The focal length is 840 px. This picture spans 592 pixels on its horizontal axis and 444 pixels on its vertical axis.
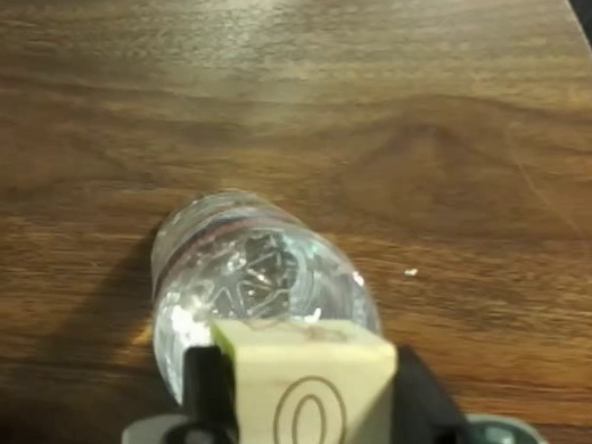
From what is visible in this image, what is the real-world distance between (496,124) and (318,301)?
0.205m

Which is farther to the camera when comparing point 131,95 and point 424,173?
point 424,173

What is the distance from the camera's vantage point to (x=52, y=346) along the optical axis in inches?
14.84

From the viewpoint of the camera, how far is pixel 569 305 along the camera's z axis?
1.360 feet

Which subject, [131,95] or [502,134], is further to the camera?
[502,134]

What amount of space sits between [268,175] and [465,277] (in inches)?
4.08

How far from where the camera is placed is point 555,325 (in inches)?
16.32

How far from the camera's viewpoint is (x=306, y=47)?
38.0 centimetres

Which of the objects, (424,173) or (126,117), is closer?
(126,117)

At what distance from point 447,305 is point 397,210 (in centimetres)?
5.2

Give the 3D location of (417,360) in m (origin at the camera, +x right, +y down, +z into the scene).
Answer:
(0.022, 0.026, 0.162)

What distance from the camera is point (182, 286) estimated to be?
230 millimetres

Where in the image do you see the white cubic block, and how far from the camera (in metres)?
(313, 428), 0.160 metres

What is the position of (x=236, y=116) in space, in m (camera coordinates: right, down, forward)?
(-0.027, -0.047, 0.378)

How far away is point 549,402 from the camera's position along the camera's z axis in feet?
1.375

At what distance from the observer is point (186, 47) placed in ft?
1.215

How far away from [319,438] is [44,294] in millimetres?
245

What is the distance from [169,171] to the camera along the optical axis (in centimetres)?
37.6
